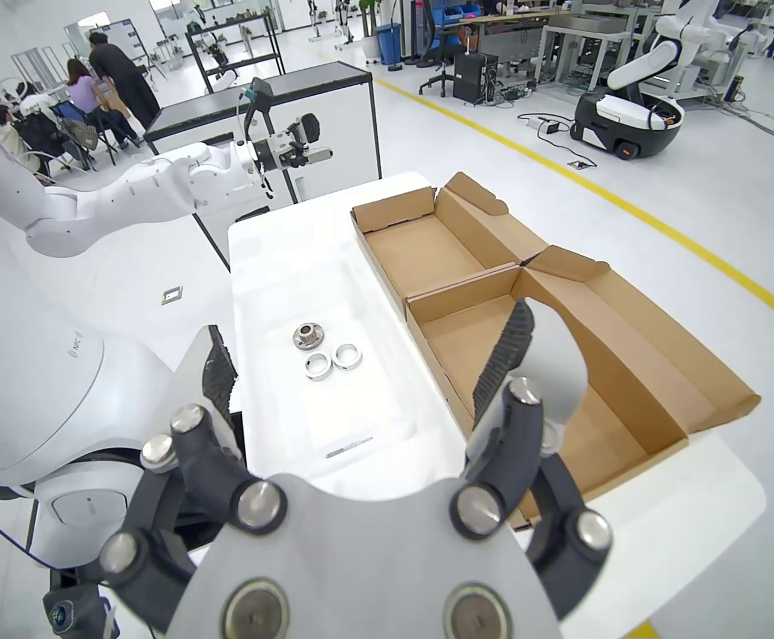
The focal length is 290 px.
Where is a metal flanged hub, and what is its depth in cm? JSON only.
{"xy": [308, 336], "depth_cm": 50.5}
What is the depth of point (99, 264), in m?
2.041
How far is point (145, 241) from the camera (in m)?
2.119
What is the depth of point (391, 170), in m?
2.367
